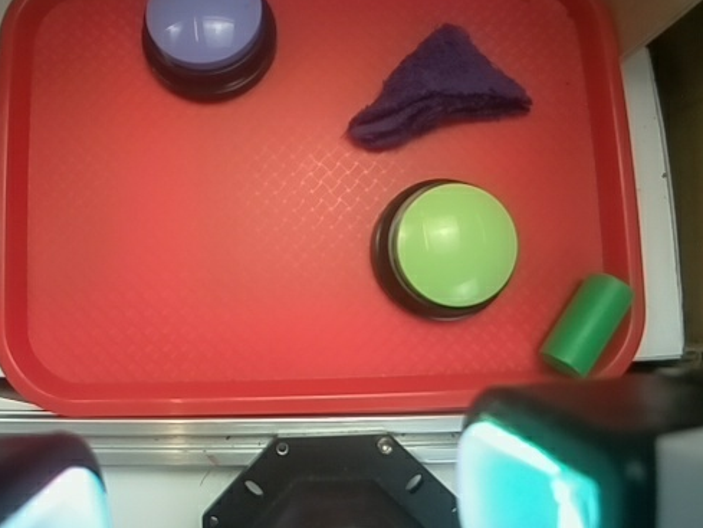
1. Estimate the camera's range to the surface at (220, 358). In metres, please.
0.286 metres
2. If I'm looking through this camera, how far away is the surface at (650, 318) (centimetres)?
33.4 centimetres
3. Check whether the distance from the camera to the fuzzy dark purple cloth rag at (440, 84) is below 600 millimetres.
Yes
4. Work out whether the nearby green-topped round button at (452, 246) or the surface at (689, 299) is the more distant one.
The surface at (689, 299)
